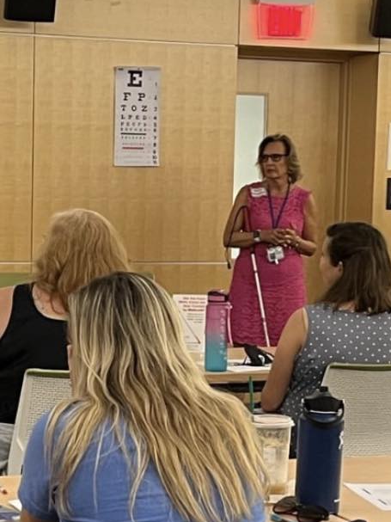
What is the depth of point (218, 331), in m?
4.609
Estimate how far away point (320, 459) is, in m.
2.717
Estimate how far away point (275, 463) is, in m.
2.877
